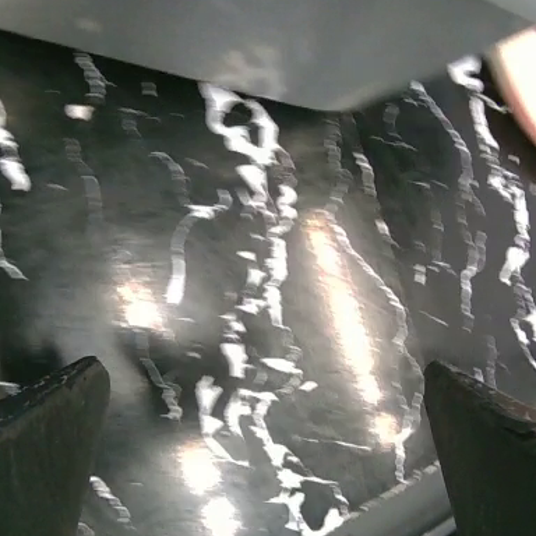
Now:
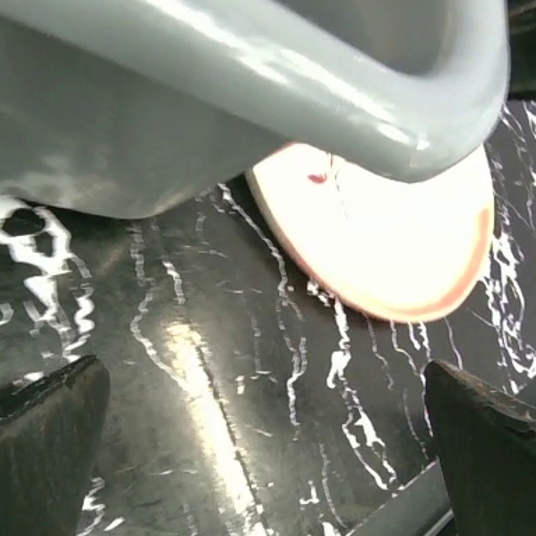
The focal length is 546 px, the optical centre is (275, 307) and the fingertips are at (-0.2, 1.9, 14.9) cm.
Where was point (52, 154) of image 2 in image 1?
[263, 48]
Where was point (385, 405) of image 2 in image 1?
out of view
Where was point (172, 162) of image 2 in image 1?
[373, 56]
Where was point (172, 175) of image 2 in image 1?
[370, 69]
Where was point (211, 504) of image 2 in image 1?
[387, 379]
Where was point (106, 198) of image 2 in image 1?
[308, 92]
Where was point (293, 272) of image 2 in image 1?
[477, 165]
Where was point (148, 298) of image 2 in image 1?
[341, 187]
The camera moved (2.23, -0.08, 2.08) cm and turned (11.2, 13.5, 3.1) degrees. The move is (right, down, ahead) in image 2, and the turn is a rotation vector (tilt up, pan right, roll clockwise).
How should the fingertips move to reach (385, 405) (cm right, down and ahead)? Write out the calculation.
Same point in image 1: out of view, so can't triangulate
Estimated depth: about 29.8 cm
Right of the camera = (x - centre x) * depth / focal length = (385 - 275) * 29.8 / 546 = 6.0 cm
Down from the camera = (y - centre y) * depth / focal length = (405 - 307) * 29.8 / 546 = 5.3 cm
From the fingertips = (right, down, depth) - fingertips = (6.0, 5.3, 29.8) - (-0.2, 1.9, 14.9) = (6.2, 3.4, 14.9) cm
If I closed now, would that point be between the fingertips? no
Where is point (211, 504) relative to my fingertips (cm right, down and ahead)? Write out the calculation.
Same point in image 1: (387, 379)
Lens distortion: small
Without the rotation = (387, 379) rotated by (-11.2, -13.5, -3.1) degrees = (265, 487)
Shift in x = 265 - 211 = 54 px
Pixels from centre = 265 - 275 = -10 px
Depth = (focal length * move right - pixels from centre * move ahead) / shift = (546 * 2.23 - (-10) * 2.08) / 54 = (1217.58 - (-20.8)) / 54 = 1238.38 / 54 = 22.9 cm
Right of the camera = (x - centre x) * depth / focal length = (211 - 275) * 22.9 / 546 = -2.7 cm
Down from the camera = (y - centre y) * depth / focal length = (504 - 307) * 22.9 / 546 = 8.3 cm
From the fingertips = (right, down, depth) - fingertips = (-2.7, 8.3, 22.9) - (-0.2, 1.9, 14.9) = (-2.5, 6.4, 8.0) cm
If I closed now, would that point be between the fingertips? no
